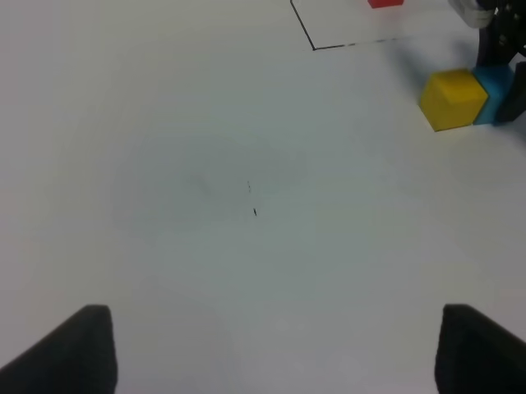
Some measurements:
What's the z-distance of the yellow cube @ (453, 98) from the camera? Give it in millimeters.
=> about 444 mm
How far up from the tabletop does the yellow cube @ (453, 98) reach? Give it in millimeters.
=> about 40 mm
